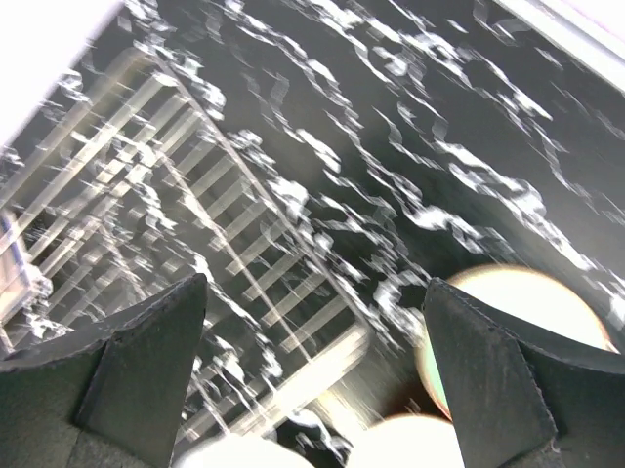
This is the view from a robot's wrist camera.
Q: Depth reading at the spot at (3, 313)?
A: About 47.7cm
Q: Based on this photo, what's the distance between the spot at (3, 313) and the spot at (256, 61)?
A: About 44.2cm
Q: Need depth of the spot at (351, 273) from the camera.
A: About 36.3cm
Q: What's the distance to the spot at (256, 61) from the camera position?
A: About 41.6cm
